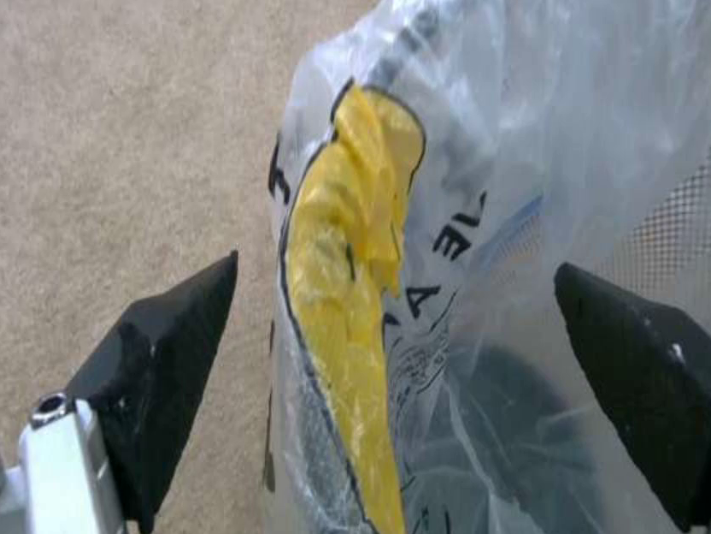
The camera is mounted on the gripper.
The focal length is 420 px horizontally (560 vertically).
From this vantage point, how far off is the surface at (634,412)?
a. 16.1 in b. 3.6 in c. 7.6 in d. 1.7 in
b

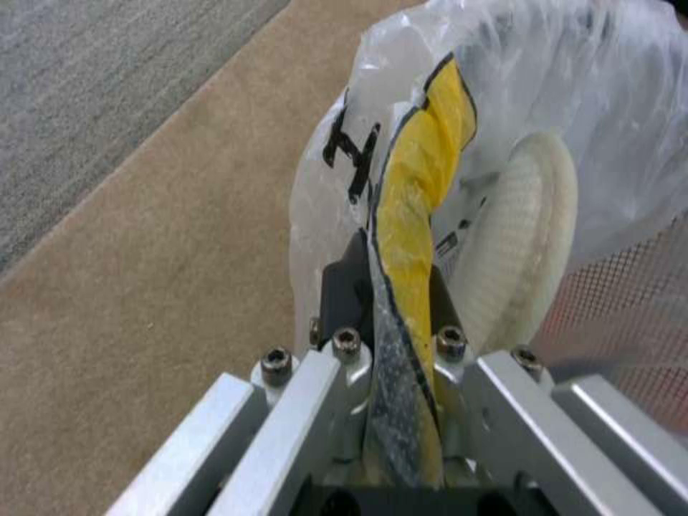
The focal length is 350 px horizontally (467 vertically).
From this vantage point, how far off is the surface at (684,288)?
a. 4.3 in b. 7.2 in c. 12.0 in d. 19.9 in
b

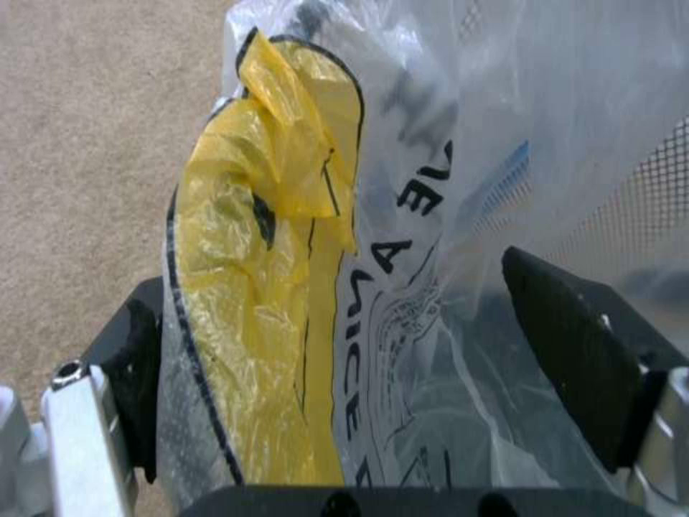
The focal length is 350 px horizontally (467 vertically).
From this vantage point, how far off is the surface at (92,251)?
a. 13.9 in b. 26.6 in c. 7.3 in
a

